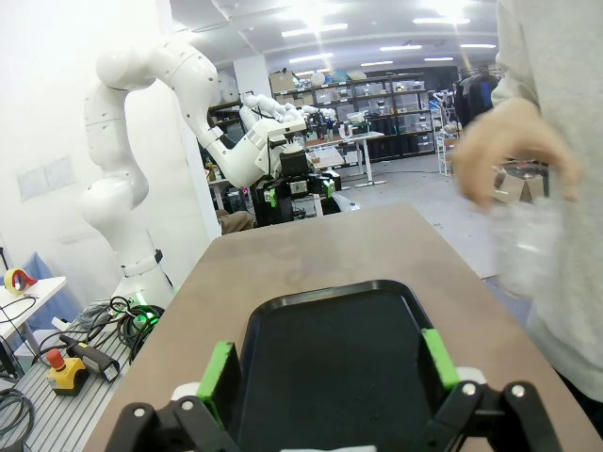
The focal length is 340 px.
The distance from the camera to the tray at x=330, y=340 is 18.0 in.
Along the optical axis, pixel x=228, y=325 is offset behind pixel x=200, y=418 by 18.1 in.
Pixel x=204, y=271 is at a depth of 31.8 in.
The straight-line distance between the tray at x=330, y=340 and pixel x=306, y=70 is 232.0 in.
